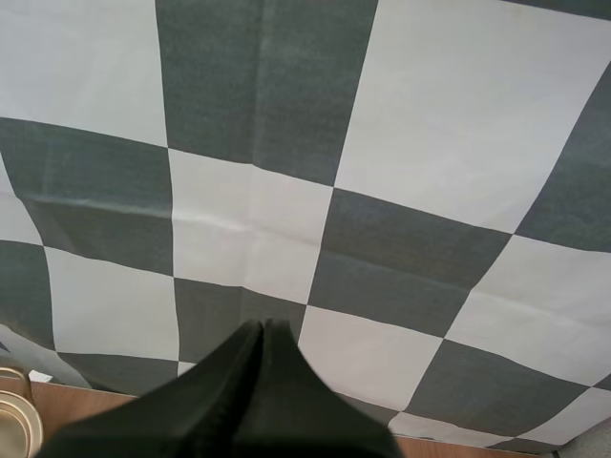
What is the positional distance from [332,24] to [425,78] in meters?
0.07

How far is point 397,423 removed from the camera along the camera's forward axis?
52.9 cm

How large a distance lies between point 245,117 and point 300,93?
0.159 feet

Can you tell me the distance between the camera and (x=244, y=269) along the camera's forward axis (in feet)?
1.29

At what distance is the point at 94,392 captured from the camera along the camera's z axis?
531 mm

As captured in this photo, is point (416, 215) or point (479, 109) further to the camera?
point (416, 215)

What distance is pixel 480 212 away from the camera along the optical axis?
29.8cm

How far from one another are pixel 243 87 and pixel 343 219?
0.14 meters

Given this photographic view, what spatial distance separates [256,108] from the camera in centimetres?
28.0

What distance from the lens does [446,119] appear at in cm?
26.3

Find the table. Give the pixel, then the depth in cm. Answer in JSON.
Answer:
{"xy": [68, 393], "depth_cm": 52.4}

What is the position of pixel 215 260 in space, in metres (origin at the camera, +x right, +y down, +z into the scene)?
(-0.098, 0.029, 0.394)

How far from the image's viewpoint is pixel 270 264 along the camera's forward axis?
381 millimetres

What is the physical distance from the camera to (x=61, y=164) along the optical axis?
34.7cm

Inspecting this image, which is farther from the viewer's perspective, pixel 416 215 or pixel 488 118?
pixel 416 215

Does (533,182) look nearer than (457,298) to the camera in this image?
Yes

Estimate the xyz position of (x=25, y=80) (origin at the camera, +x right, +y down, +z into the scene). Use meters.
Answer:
(-0.232, -0.125, 0.302)

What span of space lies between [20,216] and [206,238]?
206 mm
